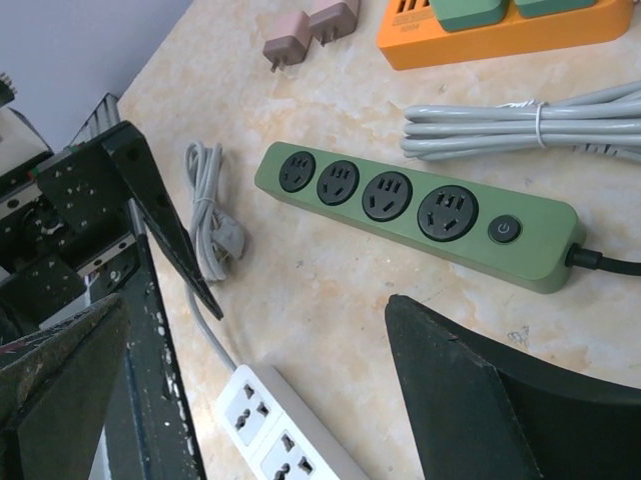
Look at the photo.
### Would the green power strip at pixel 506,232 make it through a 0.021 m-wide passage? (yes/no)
No.

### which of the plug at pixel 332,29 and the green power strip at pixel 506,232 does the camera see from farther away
That's the plug.

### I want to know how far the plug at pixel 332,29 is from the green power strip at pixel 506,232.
Around 0.270 m.

